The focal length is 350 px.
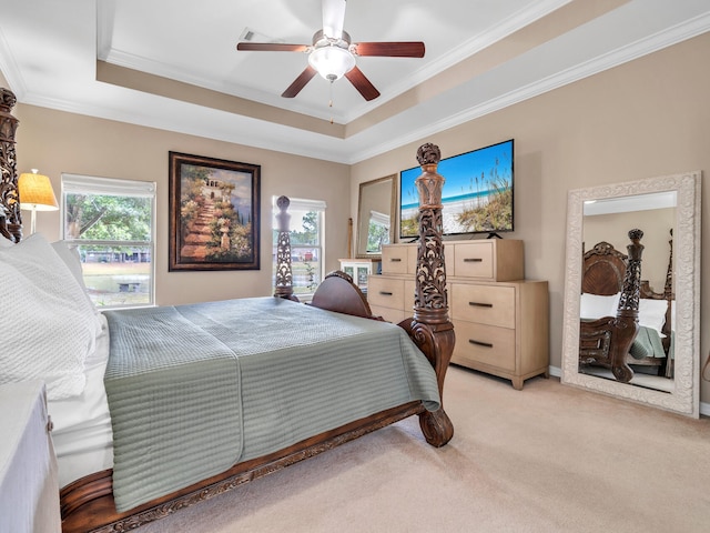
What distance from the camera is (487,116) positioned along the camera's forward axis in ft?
12.0

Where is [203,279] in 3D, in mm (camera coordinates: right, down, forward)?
(-1839, 155, 4305)

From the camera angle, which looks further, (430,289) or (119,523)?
(430,289)

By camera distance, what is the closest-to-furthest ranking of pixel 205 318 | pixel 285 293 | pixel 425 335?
pixel 425 335
pixel 205 318
pixel 285 293

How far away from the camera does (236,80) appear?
3.71 m

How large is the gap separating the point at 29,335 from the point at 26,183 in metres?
2.67

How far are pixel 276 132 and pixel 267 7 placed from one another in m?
1.83

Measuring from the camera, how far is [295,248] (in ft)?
17.0

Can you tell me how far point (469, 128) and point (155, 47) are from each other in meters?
3.12

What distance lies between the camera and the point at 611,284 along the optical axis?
2713 mm

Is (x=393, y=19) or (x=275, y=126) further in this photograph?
(x=275, y=126)

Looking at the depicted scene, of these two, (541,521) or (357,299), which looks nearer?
(541,521)

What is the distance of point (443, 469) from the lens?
5.76 feet

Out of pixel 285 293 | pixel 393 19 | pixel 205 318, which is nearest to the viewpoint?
pixel 205 318

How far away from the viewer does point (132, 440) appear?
111cm

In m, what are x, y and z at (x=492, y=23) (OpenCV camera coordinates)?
(1.08, -1.92, 2.81)

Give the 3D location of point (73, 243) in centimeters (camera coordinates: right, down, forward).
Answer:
(-293, -24, 369)

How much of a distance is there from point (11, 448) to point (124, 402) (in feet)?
2.07

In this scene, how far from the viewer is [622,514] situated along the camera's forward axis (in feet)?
4.76

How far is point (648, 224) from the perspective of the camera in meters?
2.53

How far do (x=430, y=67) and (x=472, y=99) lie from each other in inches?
20.2

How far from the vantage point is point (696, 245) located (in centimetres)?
233

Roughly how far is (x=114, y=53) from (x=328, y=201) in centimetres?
296
